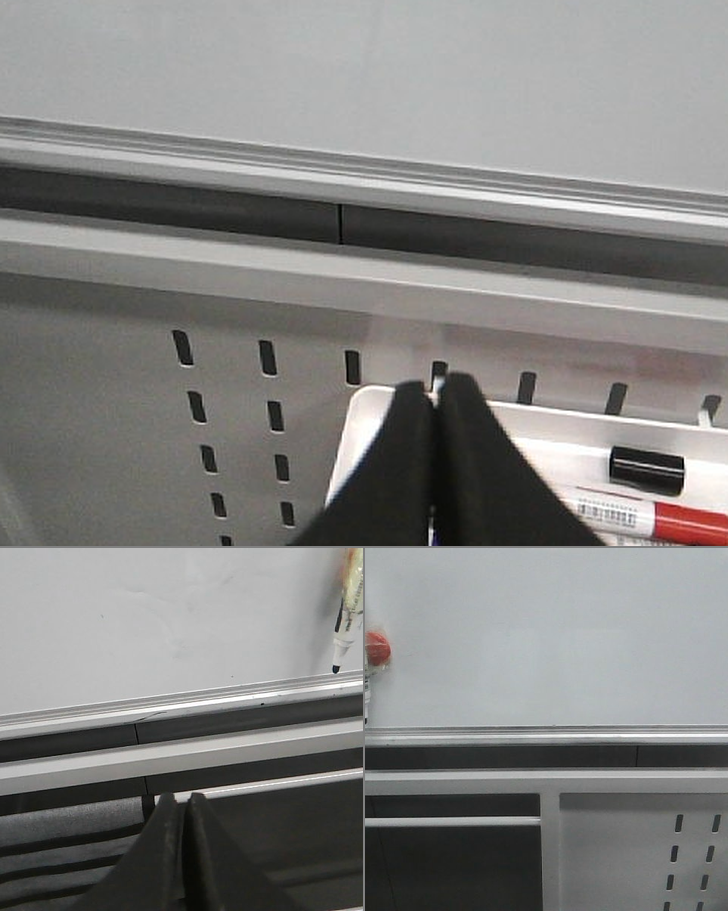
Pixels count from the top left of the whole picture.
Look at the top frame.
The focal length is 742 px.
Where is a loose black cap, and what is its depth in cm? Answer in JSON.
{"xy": [646, 467], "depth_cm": 34.2}
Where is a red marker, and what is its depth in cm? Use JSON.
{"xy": [655, 515], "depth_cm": 32.3}
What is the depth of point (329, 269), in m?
0.307
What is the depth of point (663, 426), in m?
0.347
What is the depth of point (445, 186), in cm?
27.6
